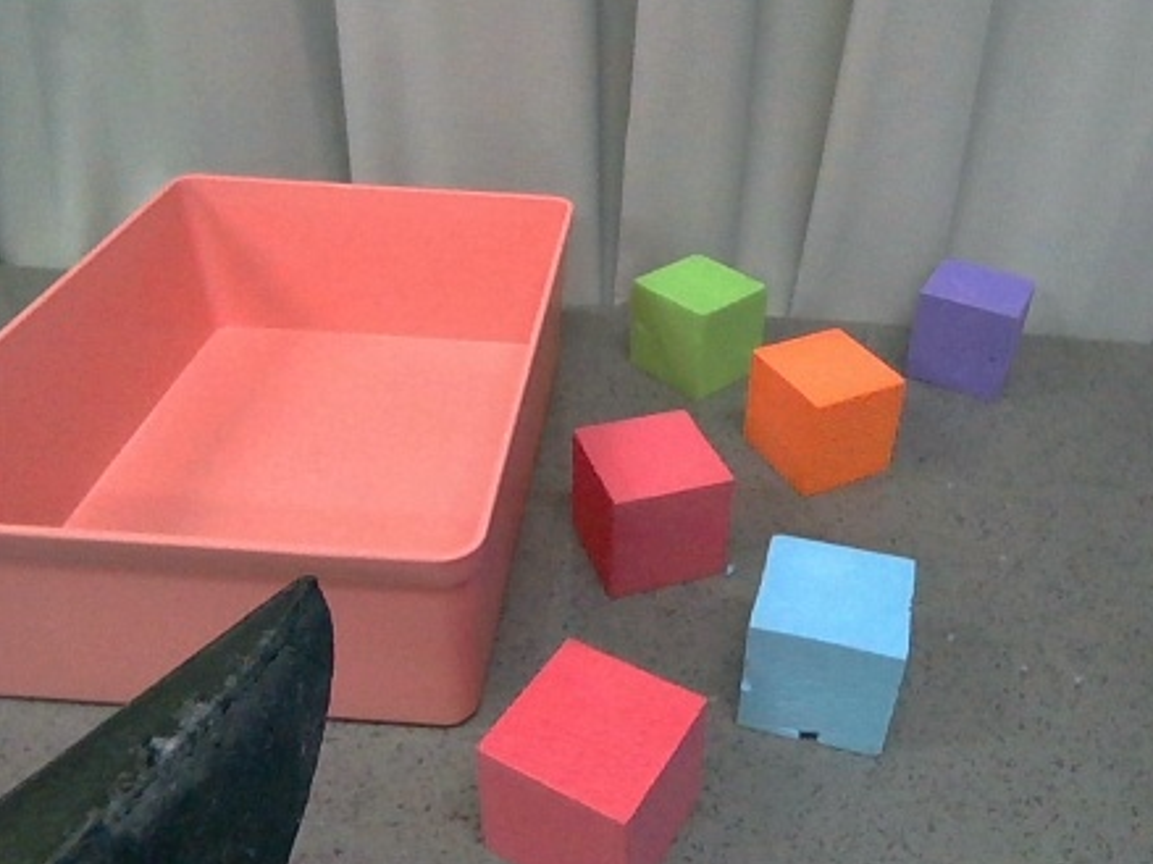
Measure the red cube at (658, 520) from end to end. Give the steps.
Physical size ~ 8.1 cm
Edges: (639, 419), (670, 584)
Size in the image = sqrt((670 - 639)**2 + (584 - 419)**2) = 168 px
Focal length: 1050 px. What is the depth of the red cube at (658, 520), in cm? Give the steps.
Depth = focal length * physical size / size in the image = 1050 * 8.1 / 168 = 50.6 cm
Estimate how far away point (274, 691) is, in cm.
8.5
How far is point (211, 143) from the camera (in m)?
0.692
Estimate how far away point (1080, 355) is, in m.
0.734
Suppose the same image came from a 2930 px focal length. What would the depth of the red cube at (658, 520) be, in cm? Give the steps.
Depth = focal length * physical size / size in the image = 2930 * 8.1 / 168 = 141.3 cm
